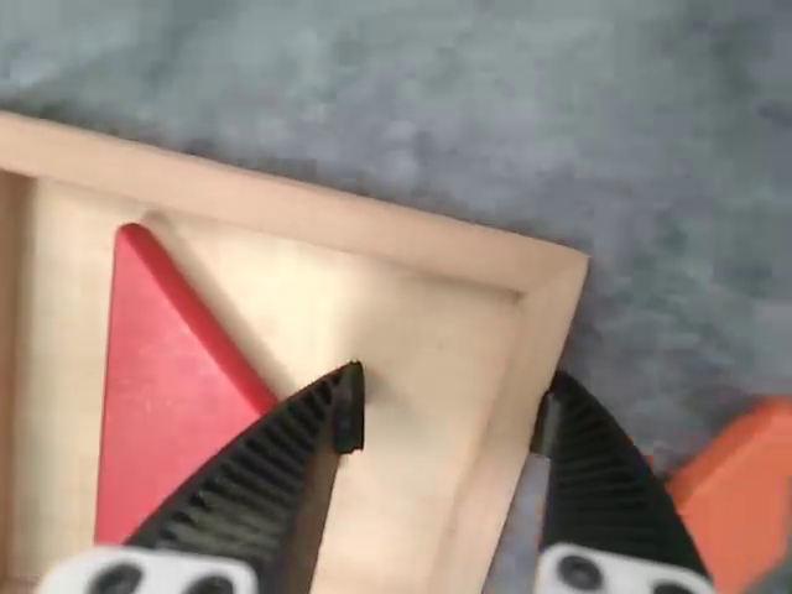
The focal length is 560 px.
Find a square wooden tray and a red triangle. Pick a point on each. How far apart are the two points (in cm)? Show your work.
Square wooden tray: pixel (319, 279), depth ≈ 14.2 cm
Red triangle: pixel (182, 390), depth ≈ 15.5 cm
Difference across the image ≈ 5.0 cm
Depth difference = 15.5 - 14.2 = 1.3 cm
Total distance = sqrt(difference across the image^2 + depth difference^2) = sqrt(5.0^2 + 1.3^2) = 5.2 cm
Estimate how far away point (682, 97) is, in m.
0.12
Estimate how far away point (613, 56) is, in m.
0.12
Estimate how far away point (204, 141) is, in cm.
14.5
